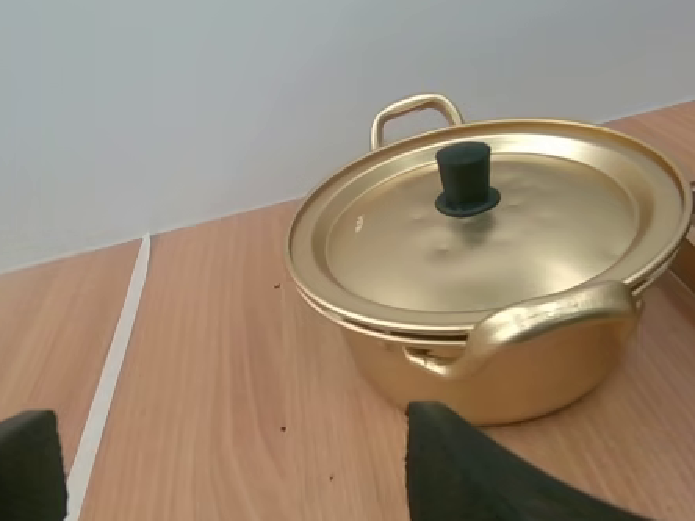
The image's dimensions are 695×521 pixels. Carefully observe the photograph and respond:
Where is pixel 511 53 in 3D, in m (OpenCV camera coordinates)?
(0.116, -0.147, 0.452)

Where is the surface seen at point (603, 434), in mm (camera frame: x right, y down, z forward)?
(105, 72, 253)

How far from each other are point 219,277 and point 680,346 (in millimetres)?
279

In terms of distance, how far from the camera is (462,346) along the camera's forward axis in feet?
0.692

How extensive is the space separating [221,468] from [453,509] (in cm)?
20.9

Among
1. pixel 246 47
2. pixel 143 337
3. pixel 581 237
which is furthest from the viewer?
pixel 246 47

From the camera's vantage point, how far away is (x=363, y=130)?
1.542ft

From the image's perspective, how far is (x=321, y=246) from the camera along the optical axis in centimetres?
28.9

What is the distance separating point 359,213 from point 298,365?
90 mm

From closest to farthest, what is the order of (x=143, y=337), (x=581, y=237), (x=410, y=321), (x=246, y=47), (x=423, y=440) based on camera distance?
(x=423, y=440)
(x=410, y=321)
(x=581, y=237)
(x=143, y=337)
(x=246, y=47)

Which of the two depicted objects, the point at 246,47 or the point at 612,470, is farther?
the point at 246,47

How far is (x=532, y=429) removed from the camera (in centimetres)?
26.2

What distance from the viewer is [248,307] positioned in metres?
0.385

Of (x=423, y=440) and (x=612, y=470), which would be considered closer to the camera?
(x=423, y=440)

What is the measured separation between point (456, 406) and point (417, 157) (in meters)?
0.144

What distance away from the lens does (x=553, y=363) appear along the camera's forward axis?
0.231m

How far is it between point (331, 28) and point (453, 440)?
0.383 m

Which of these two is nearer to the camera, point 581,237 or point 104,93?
point 581,237

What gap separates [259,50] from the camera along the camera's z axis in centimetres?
43.1

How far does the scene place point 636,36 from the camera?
45.5cm

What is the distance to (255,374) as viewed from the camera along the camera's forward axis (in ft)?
1.076

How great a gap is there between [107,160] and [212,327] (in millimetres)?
177

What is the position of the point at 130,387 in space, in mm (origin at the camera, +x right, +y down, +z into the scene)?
(-125, 73, 340)
